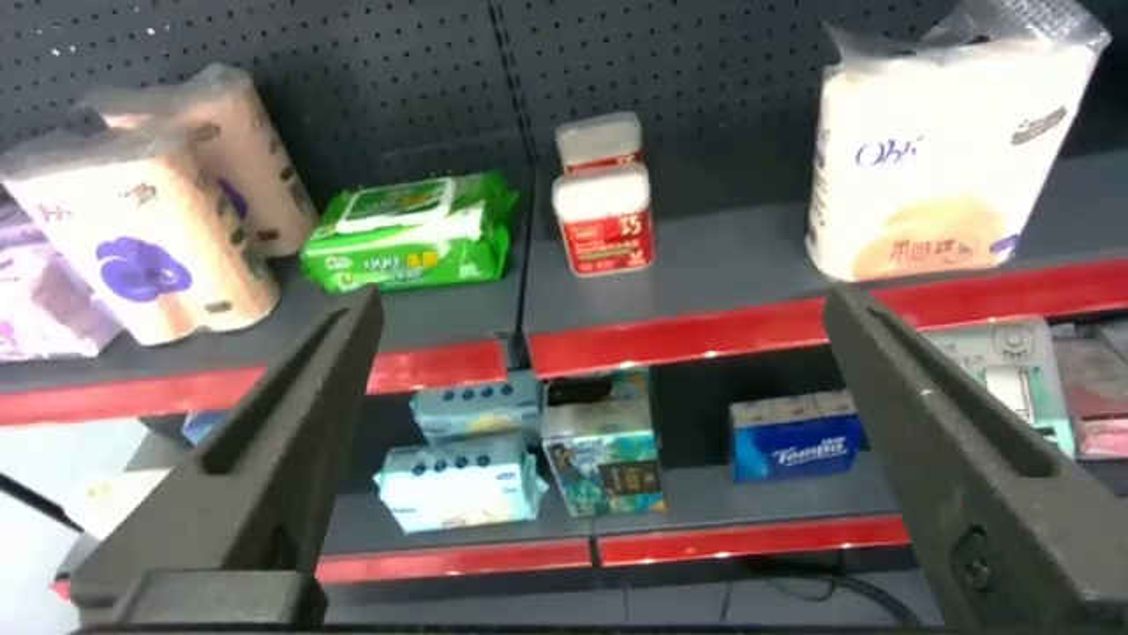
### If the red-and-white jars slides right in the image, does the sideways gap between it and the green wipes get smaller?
No.

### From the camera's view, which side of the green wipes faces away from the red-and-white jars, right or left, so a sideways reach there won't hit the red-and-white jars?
Left.

